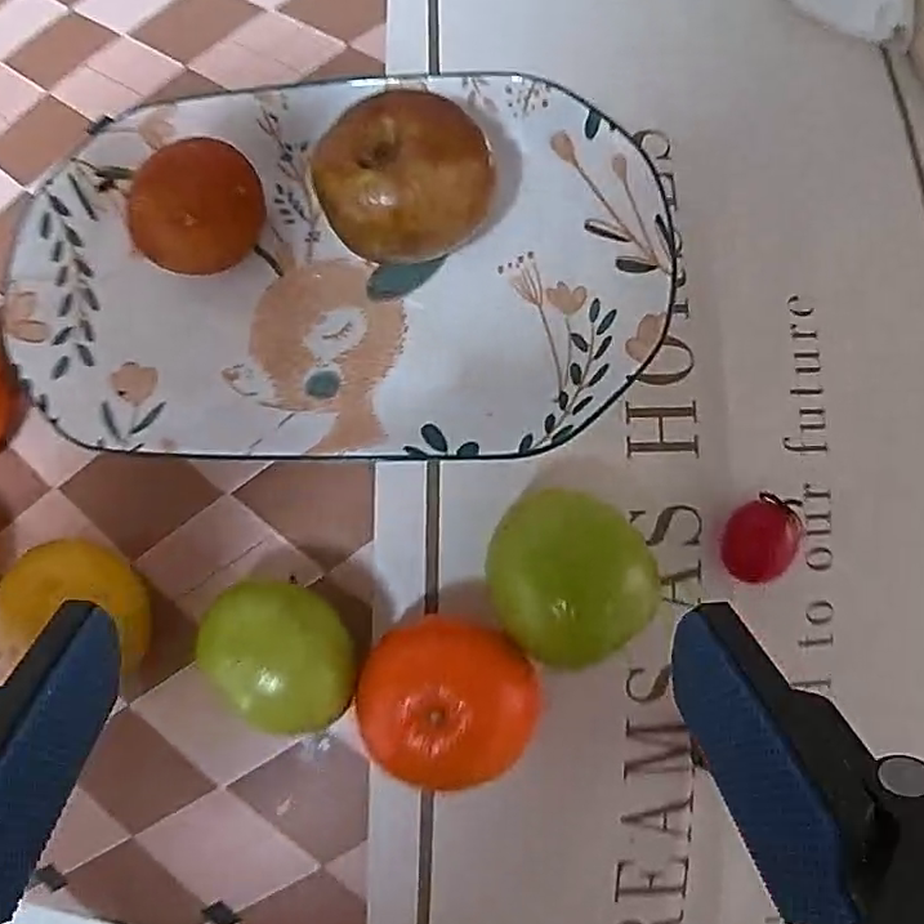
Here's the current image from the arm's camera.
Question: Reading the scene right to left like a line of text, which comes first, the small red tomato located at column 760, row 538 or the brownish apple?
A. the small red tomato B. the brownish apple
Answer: A

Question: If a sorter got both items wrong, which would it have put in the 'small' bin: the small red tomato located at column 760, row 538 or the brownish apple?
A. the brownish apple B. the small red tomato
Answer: A

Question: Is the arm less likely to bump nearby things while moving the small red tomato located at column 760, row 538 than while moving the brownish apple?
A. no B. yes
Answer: B

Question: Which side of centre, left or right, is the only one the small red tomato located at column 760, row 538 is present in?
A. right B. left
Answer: A

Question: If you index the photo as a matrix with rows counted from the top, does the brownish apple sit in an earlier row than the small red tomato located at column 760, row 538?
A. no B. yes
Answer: B

